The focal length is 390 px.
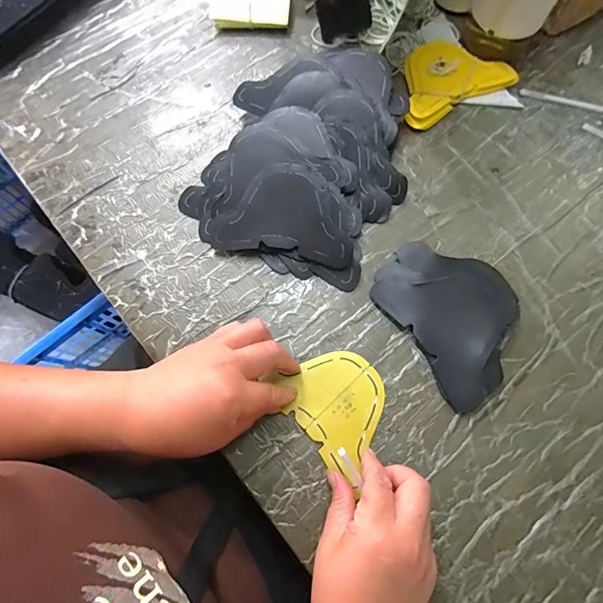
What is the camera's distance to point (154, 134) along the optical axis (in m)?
0.427

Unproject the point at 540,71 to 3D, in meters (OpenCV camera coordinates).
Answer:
(0.279, -0.269, 0.452)

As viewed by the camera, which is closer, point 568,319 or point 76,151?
point 568,319

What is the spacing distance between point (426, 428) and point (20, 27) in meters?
0.612

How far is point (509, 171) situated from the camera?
0.411m

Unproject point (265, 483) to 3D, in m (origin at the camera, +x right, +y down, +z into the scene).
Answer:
(-0.029, 0.150, 0.318)

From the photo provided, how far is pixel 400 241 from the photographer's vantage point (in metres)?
0.389

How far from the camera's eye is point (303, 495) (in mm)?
314

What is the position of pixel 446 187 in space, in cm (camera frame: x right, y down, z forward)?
(15.3, -11.9, 40.6)

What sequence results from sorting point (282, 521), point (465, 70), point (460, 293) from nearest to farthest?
point (282, 521)
point (460, 293)
point (465, 70)

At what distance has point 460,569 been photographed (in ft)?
0.980

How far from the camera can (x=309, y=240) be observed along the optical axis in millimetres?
369

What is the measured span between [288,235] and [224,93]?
0.205 meters

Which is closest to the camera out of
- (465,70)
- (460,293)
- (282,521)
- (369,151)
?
(282,521)

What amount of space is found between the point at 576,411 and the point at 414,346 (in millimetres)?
148

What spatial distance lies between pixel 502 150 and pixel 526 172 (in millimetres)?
36

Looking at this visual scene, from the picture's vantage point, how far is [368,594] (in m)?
0.237

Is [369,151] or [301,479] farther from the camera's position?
[369,151]

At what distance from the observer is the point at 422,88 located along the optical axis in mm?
432

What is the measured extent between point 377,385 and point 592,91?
0.421m

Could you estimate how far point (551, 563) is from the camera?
29.9 centimetres

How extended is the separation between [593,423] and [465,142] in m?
0.304

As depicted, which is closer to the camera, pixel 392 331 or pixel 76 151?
pixel 392 331
